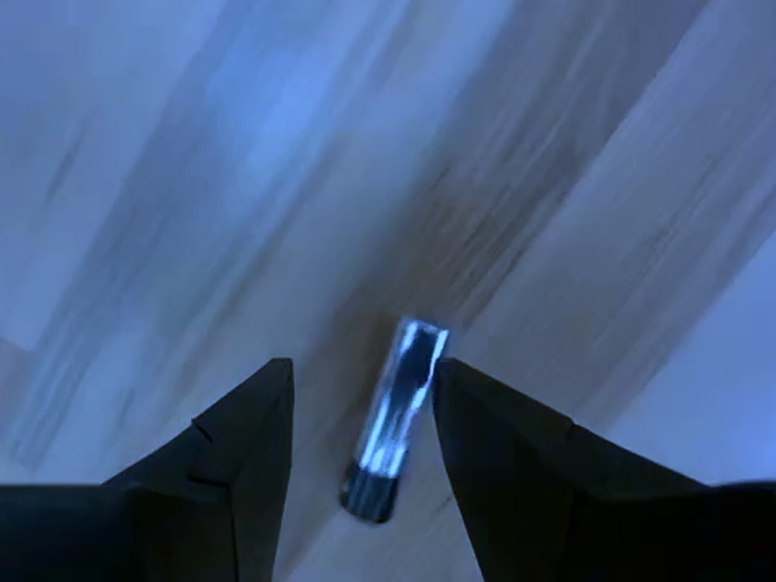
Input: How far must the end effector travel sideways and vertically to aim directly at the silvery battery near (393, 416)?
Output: I'd say 0.009 m to the right and 0.013 m down.
